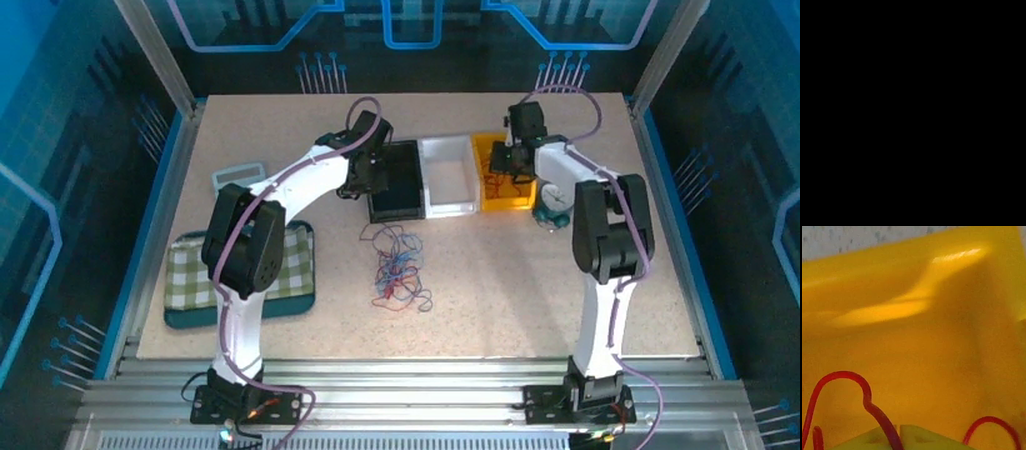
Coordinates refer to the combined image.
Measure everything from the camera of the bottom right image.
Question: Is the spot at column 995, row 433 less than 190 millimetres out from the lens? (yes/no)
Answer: yes

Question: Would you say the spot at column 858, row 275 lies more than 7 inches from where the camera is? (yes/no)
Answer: no

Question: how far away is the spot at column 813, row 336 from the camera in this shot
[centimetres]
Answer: 15.1 centimetres

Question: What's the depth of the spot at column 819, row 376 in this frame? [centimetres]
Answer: 15.9 centimetres

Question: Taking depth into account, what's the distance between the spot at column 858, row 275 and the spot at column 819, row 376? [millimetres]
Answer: 85 millimetres

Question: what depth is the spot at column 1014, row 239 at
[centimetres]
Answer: 8.8 centimetres

